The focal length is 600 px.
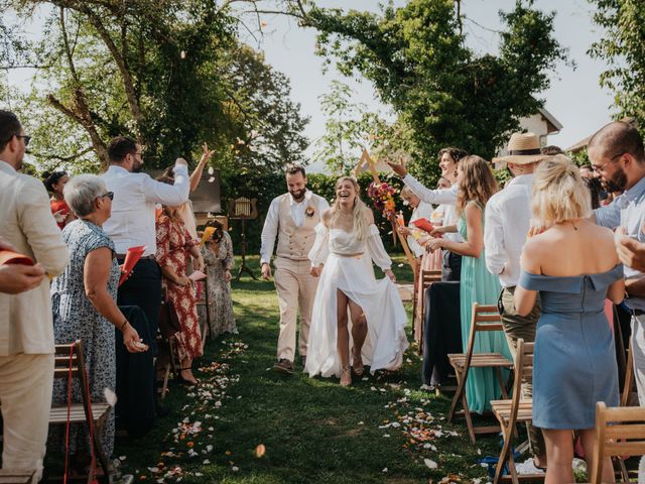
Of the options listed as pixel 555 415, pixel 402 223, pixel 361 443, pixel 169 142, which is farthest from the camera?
pixel 169 142

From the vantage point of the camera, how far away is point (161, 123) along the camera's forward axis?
52.6 feet

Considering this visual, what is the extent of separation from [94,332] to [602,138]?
3297 millimetres

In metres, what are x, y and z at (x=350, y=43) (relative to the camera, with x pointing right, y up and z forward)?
(1.01, 7.19, 21.89)

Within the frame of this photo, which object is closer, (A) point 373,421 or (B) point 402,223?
(A) point 373,421

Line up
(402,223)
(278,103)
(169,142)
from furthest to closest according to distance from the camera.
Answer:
(278,103) → (169,142) → (402,223)

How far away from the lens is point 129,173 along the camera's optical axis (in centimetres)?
521

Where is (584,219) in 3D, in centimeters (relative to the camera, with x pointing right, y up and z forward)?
(125, 11, 289)

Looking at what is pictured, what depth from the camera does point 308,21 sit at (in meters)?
21.0

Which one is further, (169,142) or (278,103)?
(278,103)

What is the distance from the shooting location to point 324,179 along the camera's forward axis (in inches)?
850

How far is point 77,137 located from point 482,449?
1798 centimetres

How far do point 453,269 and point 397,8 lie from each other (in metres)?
17.5

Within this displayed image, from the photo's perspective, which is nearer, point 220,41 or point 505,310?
point 505,310

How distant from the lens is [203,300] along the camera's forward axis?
8.41 meters

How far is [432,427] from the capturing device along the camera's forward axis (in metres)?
4.95

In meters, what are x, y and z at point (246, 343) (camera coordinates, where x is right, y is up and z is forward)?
(-1.05, -1.39, 8.30)

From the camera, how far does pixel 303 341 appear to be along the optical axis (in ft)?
24.2

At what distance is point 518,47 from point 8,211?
21.5m

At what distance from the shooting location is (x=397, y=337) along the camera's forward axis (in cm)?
655

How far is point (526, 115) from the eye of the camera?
21859 millimetres

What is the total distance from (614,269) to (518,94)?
19970 millimetres

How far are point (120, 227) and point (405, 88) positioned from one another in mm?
17662
